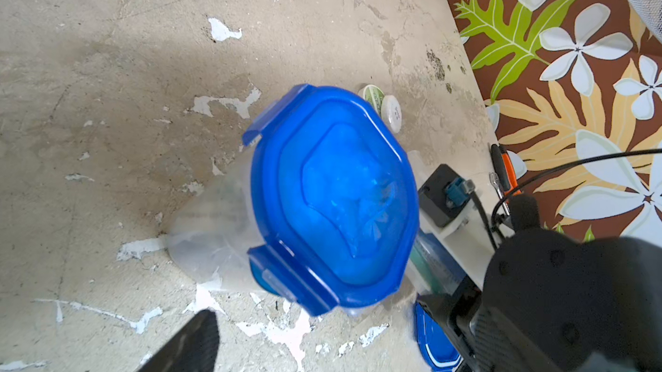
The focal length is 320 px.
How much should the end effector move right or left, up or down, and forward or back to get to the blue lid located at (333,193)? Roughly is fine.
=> Left by 1 centimetre / up by 2 centimetres / forward by 4 centimetres
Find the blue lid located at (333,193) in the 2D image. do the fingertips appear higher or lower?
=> Lower
